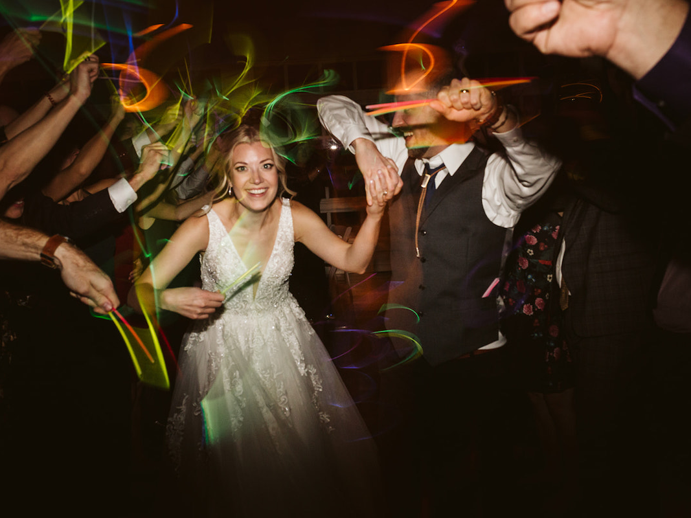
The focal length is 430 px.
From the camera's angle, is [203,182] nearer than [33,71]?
Yes

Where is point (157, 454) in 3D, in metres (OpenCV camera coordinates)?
(-1.52, 1.58, 3.40)

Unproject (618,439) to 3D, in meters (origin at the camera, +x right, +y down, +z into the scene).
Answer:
(1.47, 0.98, 2.36)

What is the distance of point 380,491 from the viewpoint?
2529 mm

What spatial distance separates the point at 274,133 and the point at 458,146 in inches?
48.8

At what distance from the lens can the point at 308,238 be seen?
2.76 meters

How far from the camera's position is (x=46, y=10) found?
12.2 ft

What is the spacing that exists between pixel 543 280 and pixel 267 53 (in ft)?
19.1

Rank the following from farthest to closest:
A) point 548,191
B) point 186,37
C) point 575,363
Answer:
point 186,37, point 548,191, point 575,363

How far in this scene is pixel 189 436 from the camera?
228cm

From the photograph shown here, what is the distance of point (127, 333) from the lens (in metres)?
3.00

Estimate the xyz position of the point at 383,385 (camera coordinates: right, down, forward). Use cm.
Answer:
(23, 77, 262)

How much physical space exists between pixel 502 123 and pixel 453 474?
1.89m

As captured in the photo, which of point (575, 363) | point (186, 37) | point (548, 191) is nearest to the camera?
point (575, 363)

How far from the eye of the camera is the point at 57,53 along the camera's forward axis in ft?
18.1

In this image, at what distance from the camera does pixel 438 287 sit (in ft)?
7.35

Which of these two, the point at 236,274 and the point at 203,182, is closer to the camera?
the point at 236,274

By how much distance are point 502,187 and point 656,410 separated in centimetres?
154

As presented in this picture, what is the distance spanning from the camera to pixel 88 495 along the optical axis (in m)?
2.63

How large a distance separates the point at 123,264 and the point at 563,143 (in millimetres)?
2869

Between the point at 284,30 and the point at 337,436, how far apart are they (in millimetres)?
6274

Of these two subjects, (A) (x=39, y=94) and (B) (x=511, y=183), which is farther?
(A) (x=39, y=94)

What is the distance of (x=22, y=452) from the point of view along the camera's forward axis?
7.61 feet
